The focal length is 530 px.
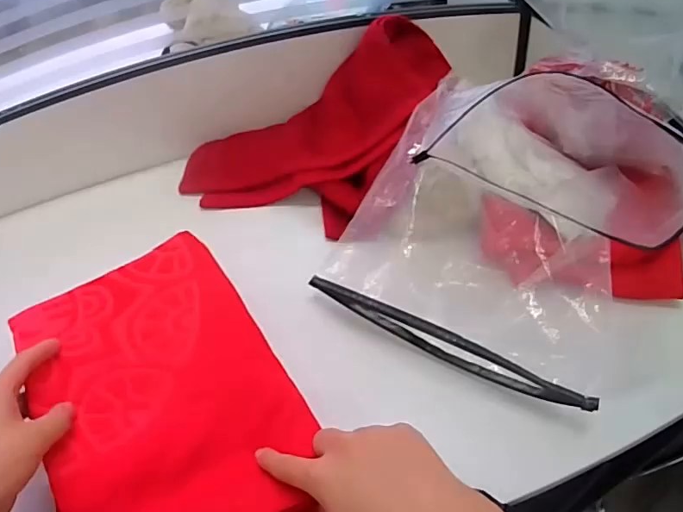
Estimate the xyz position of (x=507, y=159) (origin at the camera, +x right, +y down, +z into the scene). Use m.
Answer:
(0.174, -0.101, 0.522)

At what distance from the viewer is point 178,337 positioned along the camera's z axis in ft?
1.373

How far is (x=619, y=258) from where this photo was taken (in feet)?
1.512

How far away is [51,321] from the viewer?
1.358 ft

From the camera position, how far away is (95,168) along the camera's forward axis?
738mm

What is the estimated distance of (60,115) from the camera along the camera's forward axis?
0.701 m

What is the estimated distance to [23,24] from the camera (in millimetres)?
442

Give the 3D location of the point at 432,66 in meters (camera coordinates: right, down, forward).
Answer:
(0.117, -0.221, 0.595)

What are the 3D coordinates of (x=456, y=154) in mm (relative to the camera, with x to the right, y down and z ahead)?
(114, -97, 498)

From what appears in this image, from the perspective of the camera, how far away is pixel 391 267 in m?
0.486

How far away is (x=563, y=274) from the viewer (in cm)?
46.1

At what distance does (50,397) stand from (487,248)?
404 millimetres

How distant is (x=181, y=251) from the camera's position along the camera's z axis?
0.481 m
